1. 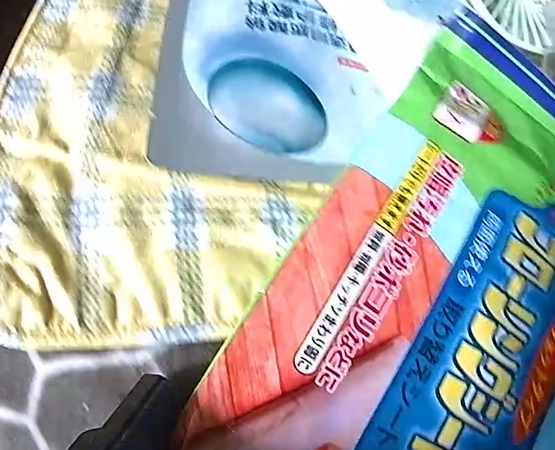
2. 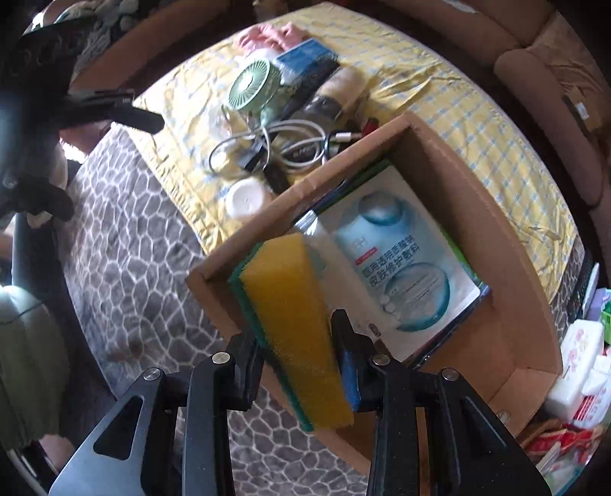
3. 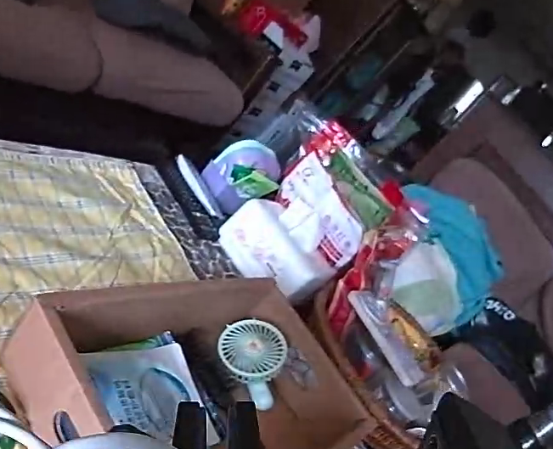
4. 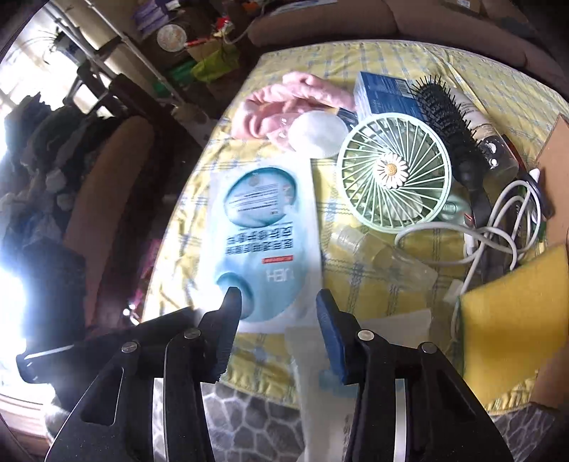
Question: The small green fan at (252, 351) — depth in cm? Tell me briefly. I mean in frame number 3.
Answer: It's roughly 61.5 centimeters from the lens.

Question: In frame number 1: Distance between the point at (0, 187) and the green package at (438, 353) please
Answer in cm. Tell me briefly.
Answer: I'd say 13.3 centimeters.

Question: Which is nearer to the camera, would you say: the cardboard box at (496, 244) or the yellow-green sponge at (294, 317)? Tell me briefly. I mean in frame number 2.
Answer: The nearer one is the yellow-green sponge.

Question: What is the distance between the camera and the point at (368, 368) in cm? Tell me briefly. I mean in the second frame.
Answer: Depth: 7.3 centimeters.

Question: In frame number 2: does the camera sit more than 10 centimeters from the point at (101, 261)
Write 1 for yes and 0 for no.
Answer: 1

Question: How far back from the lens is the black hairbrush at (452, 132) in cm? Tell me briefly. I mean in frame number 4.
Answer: The camera is 11.7 centimeters from the black hairbrush at (452, 132).

